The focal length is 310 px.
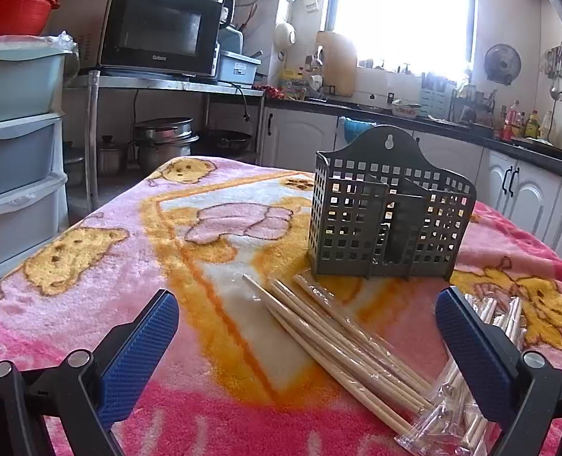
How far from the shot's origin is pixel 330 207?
0.299 m

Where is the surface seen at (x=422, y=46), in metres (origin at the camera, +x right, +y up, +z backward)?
(1.007, 1.311, -1.821)

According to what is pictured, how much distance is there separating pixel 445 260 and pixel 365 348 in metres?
0.177

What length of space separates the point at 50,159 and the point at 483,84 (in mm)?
2388

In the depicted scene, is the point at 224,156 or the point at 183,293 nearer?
the point at 183,293

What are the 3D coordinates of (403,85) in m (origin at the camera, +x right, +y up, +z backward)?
(0.842, 0.982, -1.892)

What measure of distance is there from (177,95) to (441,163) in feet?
4.766

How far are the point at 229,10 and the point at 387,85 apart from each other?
1.280 m

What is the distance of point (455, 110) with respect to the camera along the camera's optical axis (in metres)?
1.762

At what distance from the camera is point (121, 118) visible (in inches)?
45.60

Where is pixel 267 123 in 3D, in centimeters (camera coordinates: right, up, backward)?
(-8.4, 59.2, -172.1)

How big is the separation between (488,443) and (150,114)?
1.566 metres

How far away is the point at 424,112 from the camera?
6.116 feet

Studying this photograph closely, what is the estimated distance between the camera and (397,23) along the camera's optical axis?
1824mm

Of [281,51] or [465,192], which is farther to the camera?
[281,51]

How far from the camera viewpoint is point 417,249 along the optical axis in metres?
0.325

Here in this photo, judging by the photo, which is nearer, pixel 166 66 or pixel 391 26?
pixel 166 66

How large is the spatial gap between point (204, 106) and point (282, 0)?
0.917 metres

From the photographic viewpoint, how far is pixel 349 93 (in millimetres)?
2015

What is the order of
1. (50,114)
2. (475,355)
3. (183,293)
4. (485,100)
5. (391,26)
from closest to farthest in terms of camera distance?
(475,355), (183,293), (50,114), (485,100), (391,26)

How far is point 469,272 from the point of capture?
353 millimetres

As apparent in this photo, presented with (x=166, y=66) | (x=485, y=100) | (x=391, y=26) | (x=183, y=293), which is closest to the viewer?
(x=183, y=293)

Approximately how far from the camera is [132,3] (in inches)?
24.13
